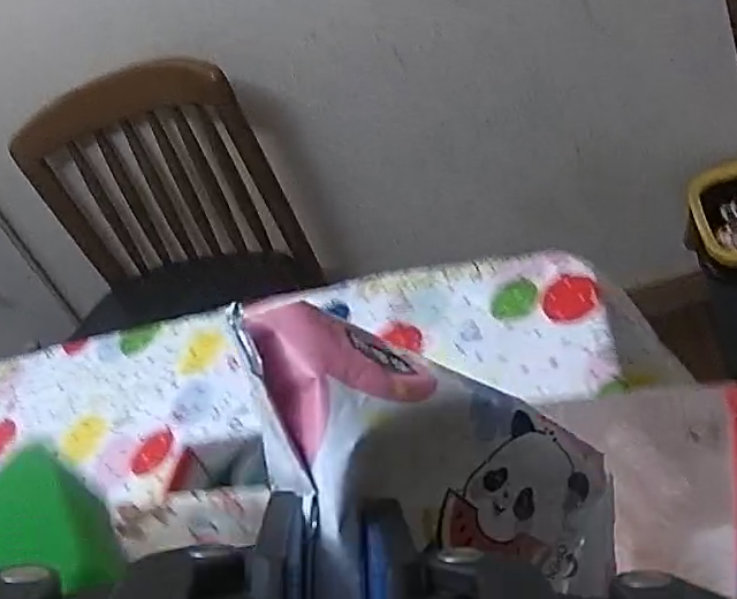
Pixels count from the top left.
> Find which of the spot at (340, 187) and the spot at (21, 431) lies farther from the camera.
spot at (340, 187)
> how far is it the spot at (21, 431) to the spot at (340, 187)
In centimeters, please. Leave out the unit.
81.7
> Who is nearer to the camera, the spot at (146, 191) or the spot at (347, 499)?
spot at (347, 499)
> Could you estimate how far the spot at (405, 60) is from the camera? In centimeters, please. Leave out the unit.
126.3
